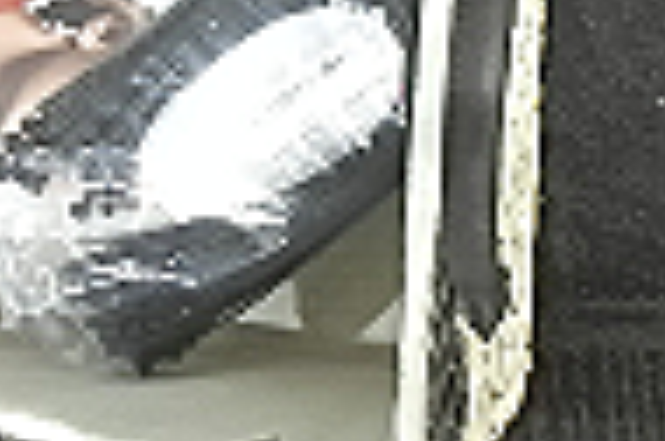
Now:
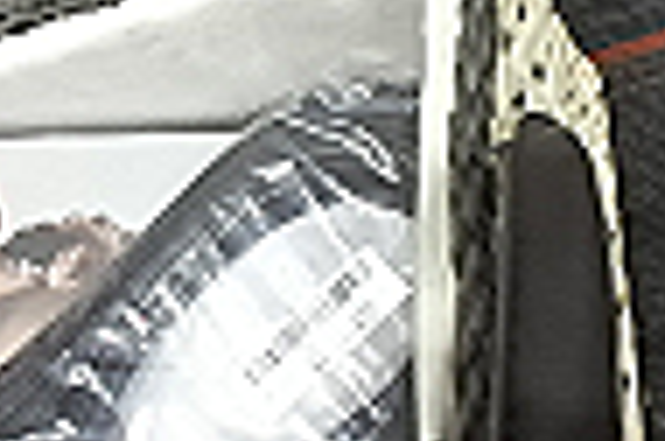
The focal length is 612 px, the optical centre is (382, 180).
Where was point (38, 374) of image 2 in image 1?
[77, 103]
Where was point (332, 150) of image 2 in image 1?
out of view
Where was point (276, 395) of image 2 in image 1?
[265, 135]
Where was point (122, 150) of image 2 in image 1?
out of view
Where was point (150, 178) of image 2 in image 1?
out of view
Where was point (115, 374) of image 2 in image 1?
[145, 108]
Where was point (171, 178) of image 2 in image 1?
out of view
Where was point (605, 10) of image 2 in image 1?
out of view
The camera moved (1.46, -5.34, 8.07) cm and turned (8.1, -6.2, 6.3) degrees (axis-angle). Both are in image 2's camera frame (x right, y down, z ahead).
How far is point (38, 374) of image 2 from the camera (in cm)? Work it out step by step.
In image 1: (77, 103)
Lens distortion: small
Corrected for the turn = (77, 103) rotated by (-8.1, 6.2, -6.3) degrees = (155, 220)
Shift in y = 220 - 374 = -154 px
Pixels from centre = 220 - 180 = 40 px
Depth = (focal length * move down - pixels from centre * move ahead) / shift = (612 * (-5.34) - 40 * 8.07) / (-154) = (-3268.08 - 322.8) / (-154) = -3590.88 / (-154) = 23.3 cm
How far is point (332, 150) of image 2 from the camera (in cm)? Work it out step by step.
In image 1: out of view, so can't triangulate
Depth ≈ 23.0 cm
